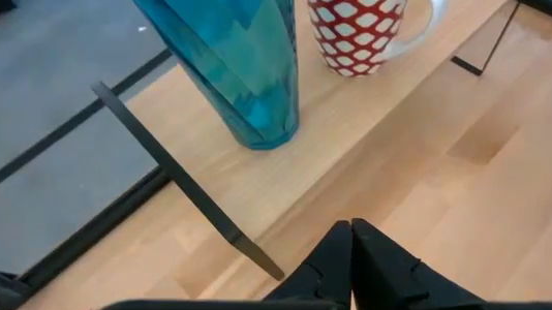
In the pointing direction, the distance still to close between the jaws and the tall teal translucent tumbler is 9 centimeters.
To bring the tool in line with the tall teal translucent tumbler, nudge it left.
